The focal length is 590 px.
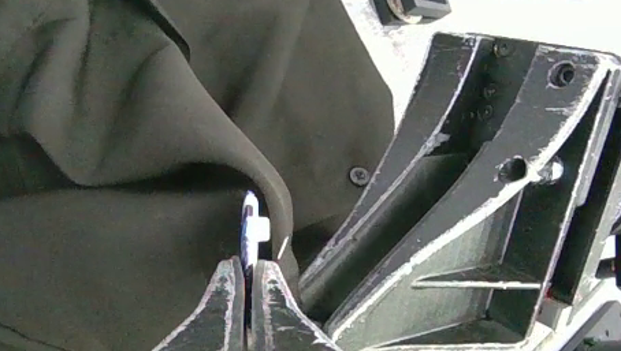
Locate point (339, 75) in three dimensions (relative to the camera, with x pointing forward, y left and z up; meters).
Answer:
(0.382, -0.018, 0.063)

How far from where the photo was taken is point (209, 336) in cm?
9.3

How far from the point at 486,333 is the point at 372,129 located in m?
0.20

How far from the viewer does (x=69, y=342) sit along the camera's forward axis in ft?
0.65

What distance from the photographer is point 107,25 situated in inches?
9.59

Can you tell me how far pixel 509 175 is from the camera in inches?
7.32

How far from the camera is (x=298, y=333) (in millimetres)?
96

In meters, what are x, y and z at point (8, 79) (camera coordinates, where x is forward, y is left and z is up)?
(0.229, 0.121, 0.039)

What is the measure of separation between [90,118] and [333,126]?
17.7cm

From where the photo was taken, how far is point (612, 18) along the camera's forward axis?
72.5 cm

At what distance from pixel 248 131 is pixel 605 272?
193mm

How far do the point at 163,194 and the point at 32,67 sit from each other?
8.7 centimetres

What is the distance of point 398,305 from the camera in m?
0.18

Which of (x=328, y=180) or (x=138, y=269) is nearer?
(x=138, y=269)

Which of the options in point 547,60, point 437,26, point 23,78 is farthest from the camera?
point 437,26

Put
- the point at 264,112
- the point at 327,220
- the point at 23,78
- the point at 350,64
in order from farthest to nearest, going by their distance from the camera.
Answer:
1. the point at 350,64
2. the point at 327,220
3. the point at 264,112
4. the point at 23,78

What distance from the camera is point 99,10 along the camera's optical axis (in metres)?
0.24

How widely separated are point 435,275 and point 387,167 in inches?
1.61

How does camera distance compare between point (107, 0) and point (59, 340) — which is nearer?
point (59, 340)

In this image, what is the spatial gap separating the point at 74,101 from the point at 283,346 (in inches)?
6.65

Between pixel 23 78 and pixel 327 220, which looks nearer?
pixel 23 78

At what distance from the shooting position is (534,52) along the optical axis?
0.20m

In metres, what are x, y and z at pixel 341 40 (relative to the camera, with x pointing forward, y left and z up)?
(0.394, -0.019, 0.088)
